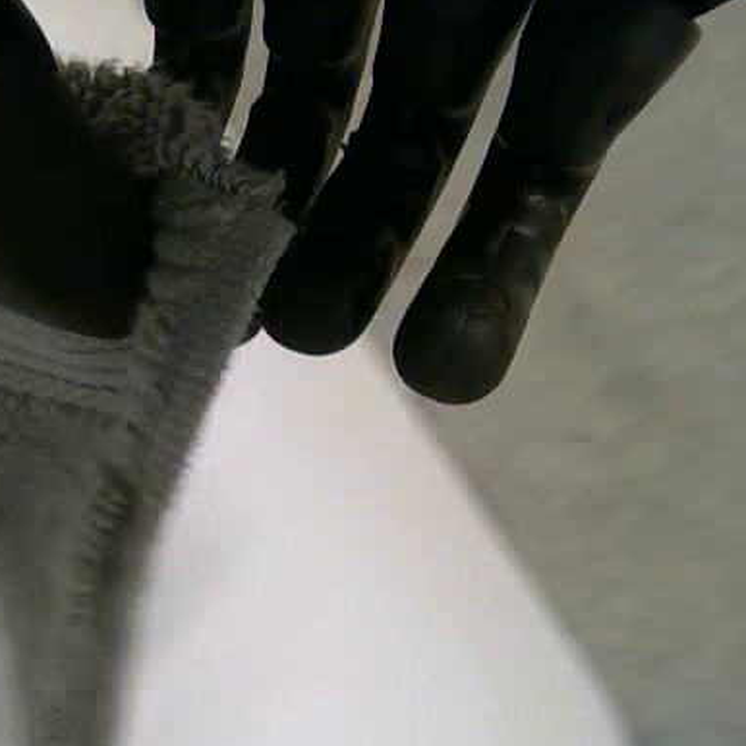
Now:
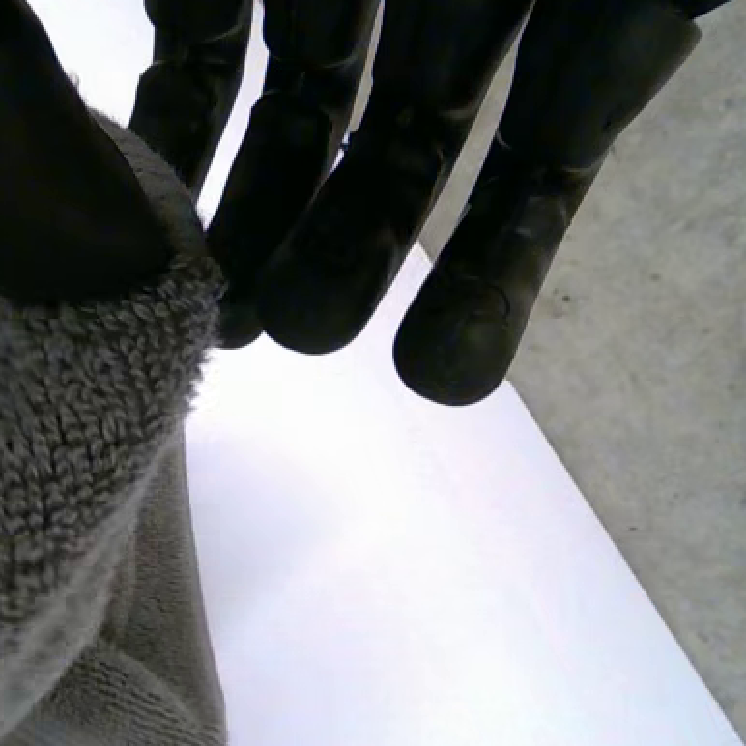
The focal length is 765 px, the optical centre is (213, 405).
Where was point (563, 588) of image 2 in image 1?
[427, 527]
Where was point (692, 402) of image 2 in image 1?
[531, 352]
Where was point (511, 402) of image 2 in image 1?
[372, 361]
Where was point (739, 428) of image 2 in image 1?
[571, 373]
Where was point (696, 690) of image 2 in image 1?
[544, 617]
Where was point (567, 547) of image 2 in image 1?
[428, 491]
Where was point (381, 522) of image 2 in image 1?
[261, 462]
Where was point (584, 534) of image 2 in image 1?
[442, 480]
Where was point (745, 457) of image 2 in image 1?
[576, 399]
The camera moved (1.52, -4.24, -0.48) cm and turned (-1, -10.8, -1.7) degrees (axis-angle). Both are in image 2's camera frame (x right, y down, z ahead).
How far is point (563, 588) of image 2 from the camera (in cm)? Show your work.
Match in image 1: (427, 527)
Lens distortion: small
Without the rotation = (427, 527) rotated by (1, 10.8, 1.7) degrees = (588, 531)
Parallax in y = 531 - 588 = -57 px
Pixels from centre = 531 - 405 = 126 px
Depth = (focal length * move down - pixels from centre * move ahead) / parallax = (765 * (-4.24) - 126 * (-0.48)) / (-57) = (-3243.6 - (-60.48)) / (-57) = -3183.12 / (-57) = 55.8 cm
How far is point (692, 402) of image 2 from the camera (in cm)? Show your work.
Match in image 1: (531, 352)
Lens distortion: small
Without the rotation = (531, 352) rotated by (1, 10.8, 1.7) degrees = (719, 345)
Parallax in y = 345 - 402 = -57 px
Pixels from centre = 345 - 405 = -60 px
Depth = (focal length * move down - pixels from centre * move ahead) / parallax = (765 * (-4.24) - (-60) * (-0.48)) / (-57) = (-3243.6 - 28.8) / (-57) = -3272.4 / (-57) = 57.4 cm
